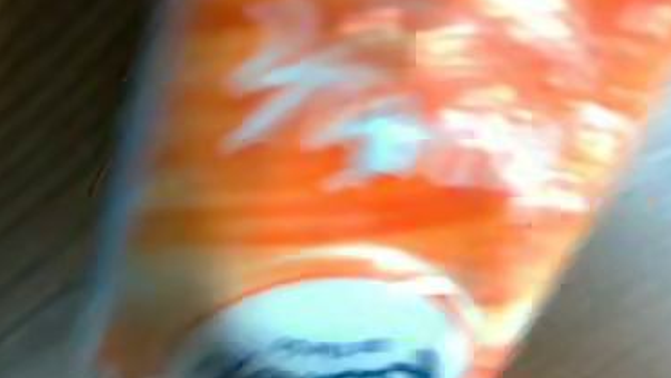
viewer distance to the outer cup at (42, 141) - No outer cup in this image
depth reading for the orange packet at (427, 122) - 7.8cm
